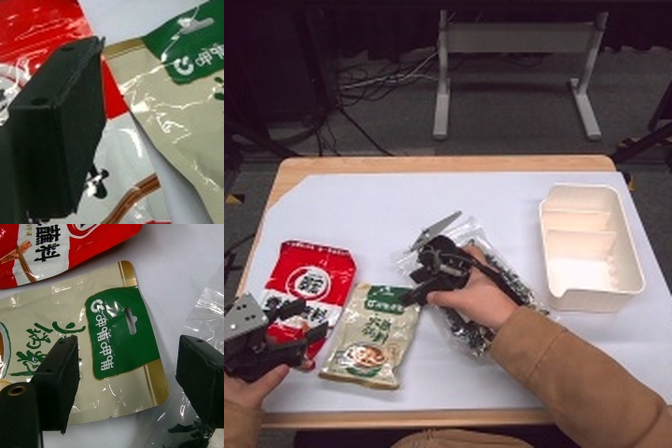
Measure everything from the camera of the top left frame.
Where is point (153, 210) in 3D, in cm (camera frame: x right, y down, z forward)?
(1.8, 4.1, 16.7)

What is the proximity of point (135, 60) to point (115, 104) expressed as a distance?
0.141 feet

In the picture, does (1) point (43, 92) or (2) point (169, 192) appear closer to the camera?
(1) point (43, 92)

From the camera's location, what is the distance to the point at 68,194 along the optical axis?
0.285 feet

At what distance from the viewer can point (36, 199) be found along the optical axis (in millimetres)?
87

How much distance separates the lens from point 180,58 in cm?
22.6

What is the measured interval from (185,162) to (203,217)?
28 mm

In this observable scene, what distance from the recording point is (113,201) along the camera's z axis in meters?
0.170

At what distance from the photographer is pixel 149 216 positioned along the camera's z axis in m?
0.163

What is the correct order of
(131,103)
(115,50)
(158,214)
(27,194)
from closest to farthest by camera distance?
(27,194), (158,214), (131,103), (115,50)

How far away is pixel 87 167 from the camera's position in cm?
9.7

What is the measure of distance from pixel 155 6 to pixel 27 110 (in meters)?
0.204

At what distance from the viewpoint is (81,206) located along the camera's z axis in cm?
17.2

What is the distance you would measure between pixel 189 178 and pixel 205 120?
38 millimetres

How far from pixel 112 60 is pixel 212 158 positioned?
8.6 centimetres

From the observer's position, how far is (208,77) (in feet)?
0.719

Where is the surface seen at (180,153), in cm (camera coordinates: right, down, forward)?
(3.4, 2.0, 19.2)

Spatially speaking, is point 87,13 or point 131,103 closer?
point 131,103

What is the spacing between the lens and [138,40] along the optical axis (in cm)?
24.1

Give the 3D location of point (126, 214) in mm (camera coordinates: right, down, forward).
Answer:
(7, 42, 165)

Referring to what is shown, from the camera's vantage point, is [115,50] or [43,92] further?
[115,50]

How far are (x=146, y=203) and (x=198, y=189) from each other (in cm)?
2.6

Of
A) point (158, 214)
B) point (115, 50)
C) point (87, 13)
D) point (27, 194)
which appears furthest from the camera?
point (87, 13)
